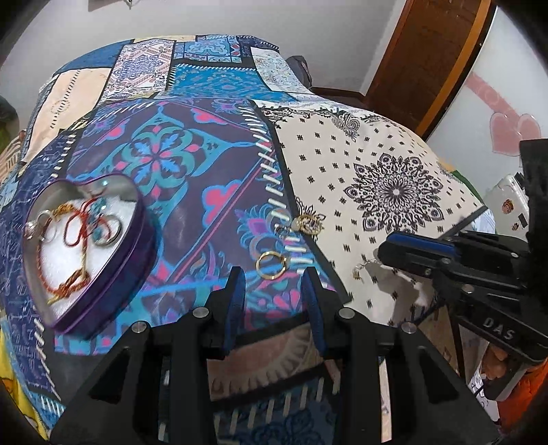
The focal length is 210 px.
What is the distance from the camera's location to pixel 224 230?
0.140m

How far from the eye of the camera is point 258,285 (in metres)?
0.125

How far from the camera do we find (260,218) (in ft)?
0.504

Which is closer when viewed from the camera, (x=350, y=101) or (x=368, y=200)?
(x=368, y=200)

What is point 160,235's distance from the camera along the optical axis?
12.3 cm

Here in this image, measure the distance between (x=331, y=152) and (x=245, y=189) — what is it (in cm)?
10.6

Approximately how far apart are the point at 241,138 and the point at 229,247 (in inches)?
3.70

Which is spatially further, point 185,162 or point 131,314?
point 185,162

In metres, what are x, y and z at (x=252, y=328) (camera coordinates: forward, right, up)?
(0.108, -0.013, -0.061)

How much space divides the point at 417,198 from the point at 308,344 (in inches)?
6.48

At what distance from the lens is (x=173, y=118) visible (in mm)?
162

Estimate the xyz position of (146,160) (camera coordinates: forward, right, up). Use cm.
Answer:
(13.8, -10.1, 4.7)

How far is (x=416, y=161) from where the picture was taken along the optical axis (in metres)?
0.185

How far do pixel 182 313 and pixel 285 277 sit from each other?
0.221 ft

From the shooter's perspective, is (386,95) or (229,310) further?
(386,95)

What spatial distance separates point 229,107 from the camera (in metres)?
0.197

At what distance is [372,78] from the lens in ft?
5.123

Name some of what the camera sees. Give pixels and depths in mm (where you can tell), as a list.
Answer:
- purple heart-shaped tin (102, 294): 72 mm
- wooden door (428, 61)
- gold ornate earring (310, 222): 165 mm
- small silver ring (280, 230)
- gold ring (271, 265)
